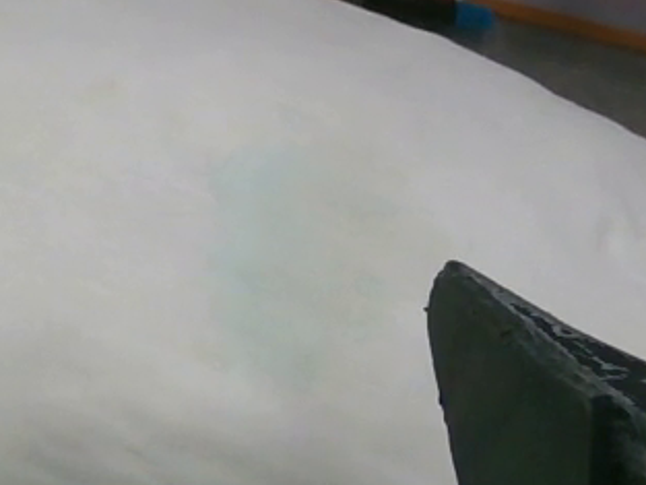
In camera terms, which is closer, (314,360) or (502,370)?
(502,370)

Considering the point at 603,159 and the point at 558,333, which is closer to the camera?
the point at 558,333

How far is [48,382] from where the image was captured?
203mm

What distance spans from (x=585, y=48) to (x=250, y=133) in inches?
25.08

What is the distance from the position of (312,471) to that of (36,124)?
0.117 m

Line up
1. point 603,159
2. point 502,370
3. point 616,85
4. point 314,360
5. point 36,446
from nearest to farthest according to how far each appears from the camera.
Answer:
1. point 502,370
2. point 36,446
3. point 314,360
4. point 603,159
5. point 616,85

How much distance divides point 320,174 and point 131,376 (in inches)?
3.33

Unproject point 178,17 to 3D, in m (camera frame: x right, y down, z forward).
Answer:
(-0.048, -0.074, 0.287)

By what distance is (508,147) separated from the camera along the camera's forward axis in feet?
1.004

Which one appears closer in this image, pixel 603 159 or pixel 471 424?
pixel 471 424

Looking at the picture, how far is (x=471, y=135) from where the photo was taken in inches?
11.85

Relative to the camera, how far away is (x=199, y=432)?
210 millimetres

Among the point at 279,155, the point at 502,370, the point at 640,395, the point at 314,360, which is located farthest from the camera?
the point at 279,155

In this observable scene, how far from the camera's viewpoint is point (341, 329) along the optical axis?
0.765ft

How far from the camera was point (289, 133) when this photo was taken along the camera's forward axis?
26.6cm

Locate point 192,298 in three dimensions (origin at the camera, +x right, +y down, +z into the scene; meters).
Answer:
(-0.033, 0.014, 0.224)

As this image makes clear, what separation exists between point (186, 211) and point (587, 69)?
64.2cm

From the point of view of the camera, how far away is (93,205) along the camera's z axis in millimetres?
228

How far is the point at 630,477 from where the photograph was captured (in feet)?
0.275

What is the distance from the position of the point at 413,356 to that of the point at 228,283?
0.051 m

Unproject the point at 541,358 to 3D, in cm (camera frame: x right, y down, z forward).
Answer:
(2.4, 1.3, 10.4)

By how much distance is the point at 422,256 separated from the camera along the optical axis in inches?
10.06

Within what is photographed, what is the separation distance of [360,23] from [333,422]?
0.170m
